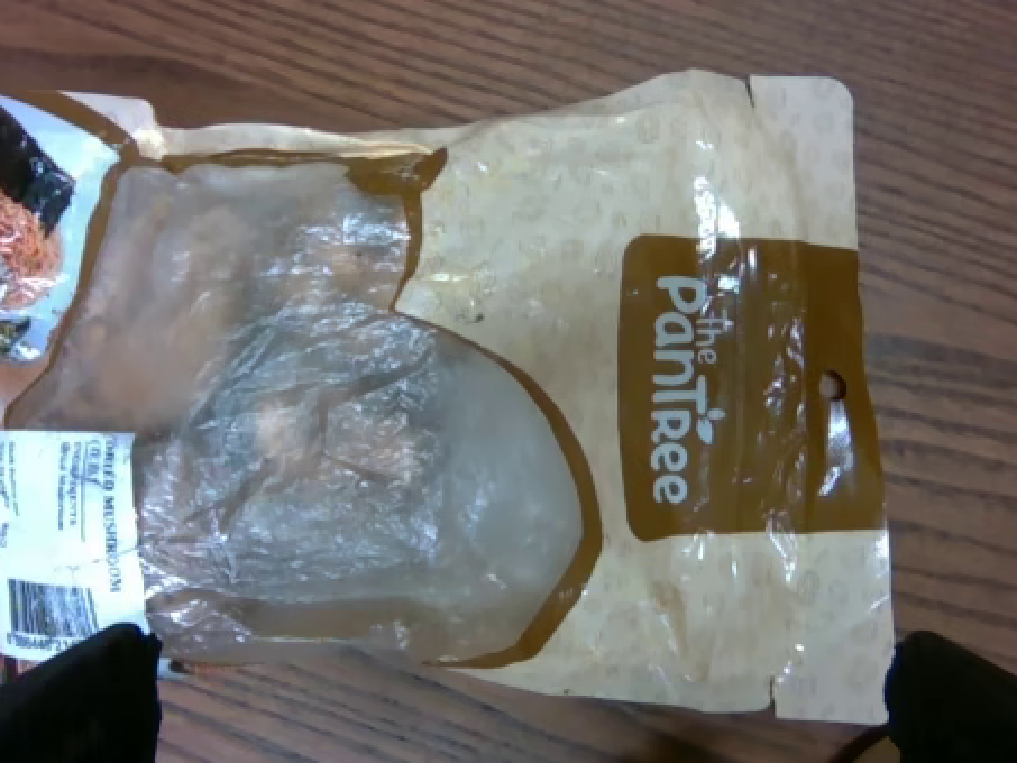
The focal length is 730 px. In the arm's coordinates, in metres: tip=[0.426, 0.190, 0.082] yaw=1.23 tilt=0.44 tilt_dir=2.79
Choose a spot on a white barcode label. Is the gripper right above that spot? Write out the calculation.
White barcode label: pixel (66, 537)
Spot straight below the gripper: (541, 564)
Gap right in the image: about -0.099 m
Gap up in the image: about 0.007 m
Image right, in the arm's axes = (cos(yaw), sin(yaw)) = (cos(1.23), sin(1.23)) = (0.334, 0.942)
Image up, in the arm's axes = (-sin(yaw), cos(yaw)) = (-0.942, 0.334)
Move = gap right * image right + gap up * image up = -0.099 * (0.334, 0.942) + 0.007 * (-0.942, 0.334) = (-0.040, -0.091) m
New position = tip + move = (0.426, 0.190) + (-0.040, -0.091) = (0.386, 0.099) m
Distance to move = sqrt((-0.040)^2 + (-0.091)^2) = 0.099 m
Lined up (within 0.02 m)? 0.099 >= 0.02, so no
